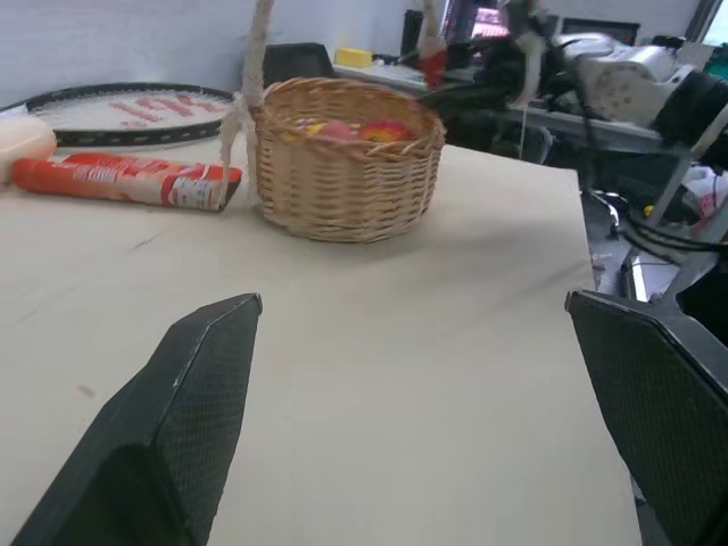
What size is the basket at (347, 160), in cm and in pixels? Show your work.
True size ≈ 16.9 cm
Edge pixels: (257, 160), (439, 160)
Apparent size = 439 - 257 = 182 px
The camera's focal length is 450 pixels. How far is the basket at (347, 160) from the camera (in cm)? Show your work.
Depth = focal length × true size / apparent size = 450 × 16.9 / 182 = 41.8 cm
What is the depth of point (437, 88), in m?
0.437
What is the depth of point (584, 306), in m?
0.094
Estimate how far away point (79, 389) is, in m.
0.254
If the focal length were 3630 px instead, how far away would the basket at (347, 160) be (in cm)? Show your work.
Depth = focal length × true size / apparent size = 3630 × 16.9 / 182 = 337.1 cm
